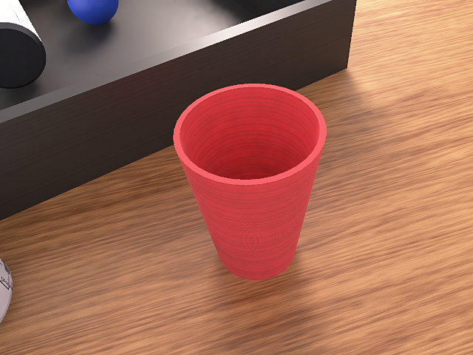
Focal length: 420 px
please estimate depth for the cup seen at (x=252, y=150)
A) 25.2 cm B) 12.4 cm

A

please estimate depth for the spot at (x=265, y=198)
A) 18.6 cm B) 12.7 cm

A

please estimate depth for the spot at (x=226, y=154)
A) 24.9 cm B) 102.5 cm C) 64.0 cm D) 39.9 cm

A

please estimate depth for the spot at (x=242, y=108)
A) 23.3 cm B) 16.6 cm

A

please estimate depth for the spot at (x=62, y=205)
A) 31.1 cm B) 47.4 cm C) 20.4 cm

A

